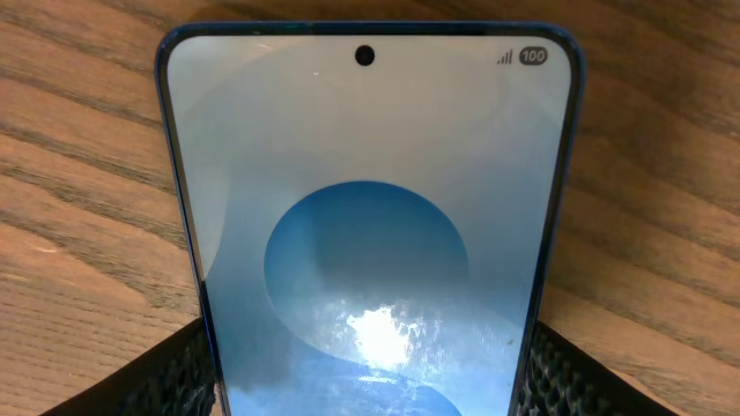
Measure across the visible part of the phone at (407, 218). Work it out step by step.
True span ≈ 7.3 cm
Edges: (184, 218), (554, 218)
Span in the image = 554 − 184 = 370 px
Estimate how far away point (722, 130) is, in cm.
7.7
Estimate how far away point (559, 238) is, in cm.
8.6
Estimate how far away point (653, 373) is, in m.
0.101
